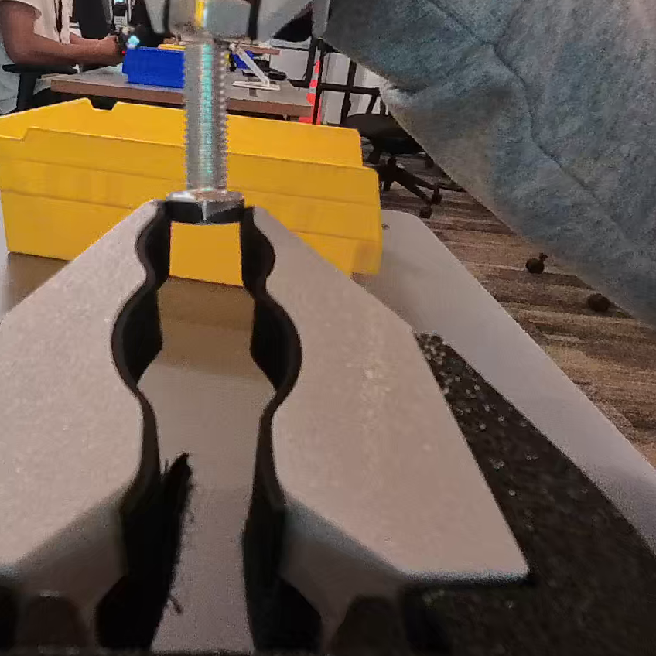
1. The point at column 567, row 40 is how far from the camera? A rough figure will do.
around 28 cm
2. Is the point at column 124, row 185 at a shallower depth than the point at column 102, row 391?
no
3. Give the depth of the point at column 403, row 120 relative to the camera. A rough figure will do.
around 32 cm
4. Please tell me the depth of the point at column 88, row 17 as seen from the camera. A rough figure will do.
around 283 cm
